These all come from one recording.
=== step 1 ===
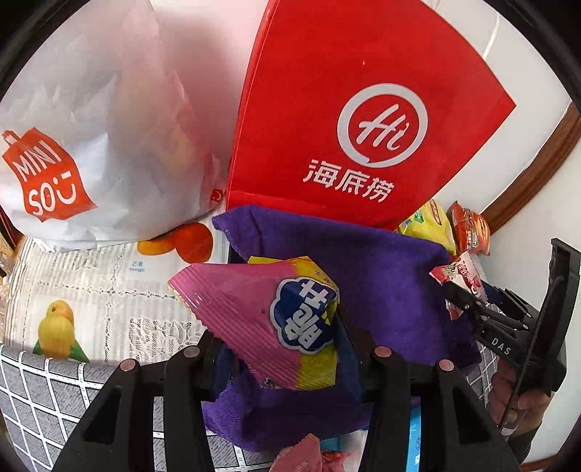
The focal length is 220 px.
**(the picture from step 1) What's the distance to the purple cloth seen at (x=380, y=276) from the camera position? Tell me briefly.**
26.2 centimeters.

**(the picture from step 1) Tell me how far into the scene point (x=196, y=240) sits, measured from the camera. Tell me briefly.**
21.8 centimeters from the camera.

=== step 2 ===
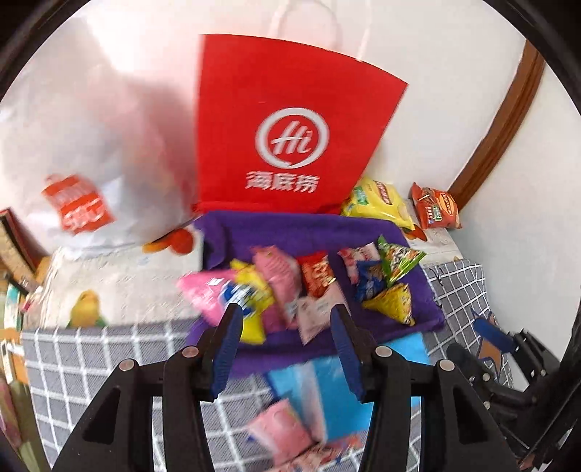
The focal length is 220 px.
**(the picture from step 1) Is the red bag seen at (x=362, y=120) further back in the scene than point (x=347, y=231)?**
no

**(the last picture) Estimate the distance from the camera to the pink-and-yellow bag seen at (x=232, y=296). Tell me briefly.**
Approximately 19.9 centimeters.

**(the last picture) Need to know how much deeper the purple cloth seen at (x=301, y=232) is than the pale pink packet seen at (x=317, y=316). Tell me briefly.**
9.4 centimeters farther.

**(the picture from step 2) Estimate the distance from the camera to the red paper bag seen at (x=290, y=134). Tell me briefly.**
23.3 centimeters.

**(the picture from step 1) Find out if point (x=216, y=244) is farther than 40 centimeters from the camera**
no

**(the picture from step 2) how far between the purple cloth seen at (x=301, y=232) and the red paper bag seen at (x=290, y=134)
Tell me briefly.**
Just about 15.6 centimeters.

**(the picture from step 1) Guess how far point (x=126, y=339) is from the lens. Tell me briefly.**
Estimated at 14.5 centimeters.

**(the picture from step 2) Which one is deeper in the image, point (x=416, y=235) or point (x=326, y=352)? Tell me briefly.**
The farther one is point (x=416, y=235).

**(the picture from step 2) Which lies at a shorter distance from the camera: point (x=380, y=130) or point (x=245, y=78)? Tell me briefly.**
Point (x=245, y=78) is closer.

